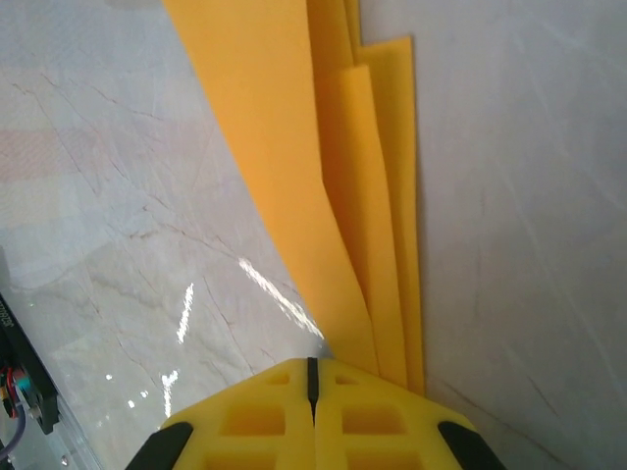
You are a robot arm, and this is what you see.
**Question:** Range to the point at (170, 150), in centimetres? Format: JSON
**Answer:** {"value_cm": 11.1}

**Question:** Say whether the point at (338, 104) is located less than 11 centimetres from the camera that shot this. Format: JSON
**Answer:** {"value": true}

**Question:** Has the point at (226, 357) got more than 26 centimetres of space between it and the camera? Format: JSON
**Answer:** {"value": false}

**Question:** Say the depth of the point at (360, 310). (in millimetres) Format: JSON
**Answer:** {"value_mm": 74}

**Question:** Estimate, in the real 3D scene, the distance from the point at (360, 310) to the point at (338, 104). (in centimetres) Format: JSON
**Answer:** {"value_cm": 3.8}

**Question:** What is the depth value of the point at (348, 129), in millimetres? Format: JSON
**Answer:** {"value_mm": 66}

